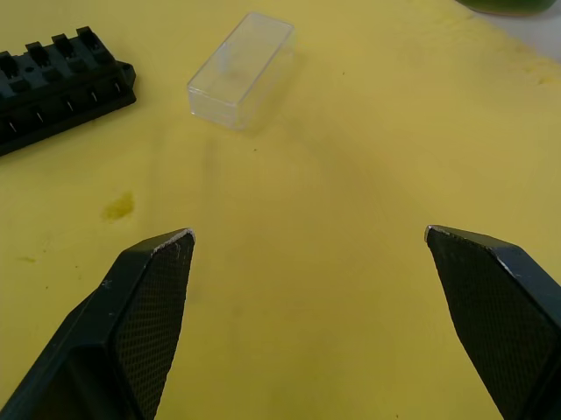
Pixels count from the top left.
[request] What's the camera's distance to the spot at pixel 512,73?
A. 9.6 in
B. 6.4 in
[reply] A.
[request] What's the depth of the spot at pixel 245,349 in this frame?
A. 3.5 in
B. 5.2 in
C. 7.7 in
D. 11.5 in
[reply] B.
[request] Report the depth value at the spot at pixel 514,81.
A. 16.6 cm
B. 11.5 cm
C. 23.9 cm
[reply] C.
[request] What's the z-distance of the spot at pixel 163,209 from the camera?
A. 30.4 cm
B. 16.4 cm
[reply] B.
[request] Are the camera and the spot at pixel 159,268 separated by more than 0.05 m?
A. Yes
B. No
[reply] A.
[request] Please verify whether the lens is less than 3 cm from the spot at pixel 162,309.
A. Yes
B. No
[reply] B.
